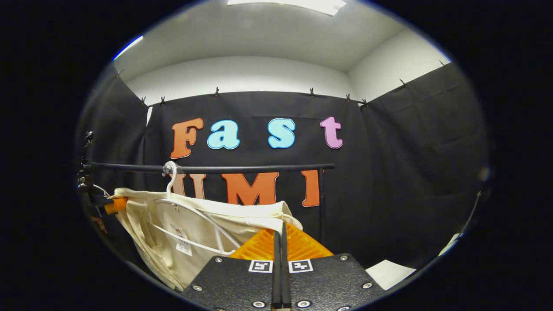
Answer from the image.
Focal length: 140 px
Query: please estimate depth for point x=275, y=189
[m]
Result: I'd say 0.854 m.
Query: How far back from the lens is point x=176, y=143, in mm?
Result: The camera is 861 mm from point x=176, y=143.
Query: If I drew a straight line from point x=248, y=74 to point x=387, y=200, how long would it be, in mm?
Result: I'd say 1992 mm.
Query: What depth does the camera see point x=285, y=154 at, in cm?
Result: I'd say 92.8 cm.
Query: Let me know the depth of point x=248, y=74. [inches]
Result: Estimated at 51.5 in.
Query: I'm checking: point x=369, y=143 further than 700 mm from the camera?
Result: Yes.
